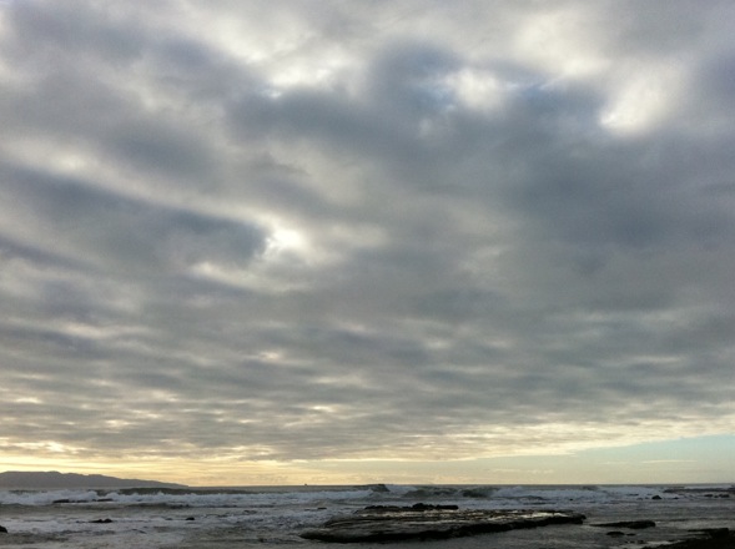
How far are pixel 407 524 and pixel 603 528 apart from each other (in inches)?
494

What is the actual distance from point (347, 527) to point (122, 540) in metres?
13.6

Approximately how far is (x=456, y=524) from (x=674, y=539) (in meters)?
14.2

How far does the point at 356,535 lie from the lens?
118 ft

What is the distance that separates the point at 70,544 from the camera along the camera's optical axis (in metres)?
35.4

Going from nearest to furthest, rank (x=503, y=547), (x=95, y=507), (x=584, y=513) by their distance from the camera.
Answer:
(x=503, y=547), (x=584, y=513), (x=95, y=507)

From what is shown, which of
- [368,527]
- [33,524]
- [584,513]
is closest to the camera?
[368,527]

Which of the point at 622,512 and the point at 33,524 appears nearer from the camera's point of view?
the point at 33,524

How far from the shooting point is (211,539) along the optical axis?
3815 centimetres

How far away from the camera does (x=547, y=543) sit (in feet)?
107

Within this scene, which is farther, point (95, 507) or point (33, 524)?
point (95, 507)

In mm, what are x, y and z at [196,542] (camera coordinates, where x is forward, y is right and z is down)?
(36539, -9741, 15261)

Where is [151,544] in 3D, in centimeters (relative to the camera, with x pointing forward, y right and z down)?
(3517, -1184, 1483)

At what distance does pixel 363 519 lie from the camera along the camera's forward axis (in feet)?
155

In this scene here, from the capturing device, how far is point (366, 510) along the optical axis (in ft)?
205

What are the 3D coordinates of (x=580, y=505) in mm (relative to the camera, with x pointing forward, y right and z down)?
(76435, 25422, 27612)

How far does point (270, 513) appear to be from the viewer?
67369 millimetres

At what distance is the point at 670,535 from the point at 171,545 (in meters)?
26.4

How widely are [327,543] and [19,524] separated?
30.6 m

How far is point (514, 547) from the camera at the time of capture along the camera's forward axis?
31.4 metres

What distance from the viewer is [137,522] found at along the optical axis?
5512 centimetres

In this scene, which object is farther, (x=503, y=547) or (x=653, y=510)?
(x=653, y=510)

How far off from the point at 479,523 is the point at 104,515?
40.3m
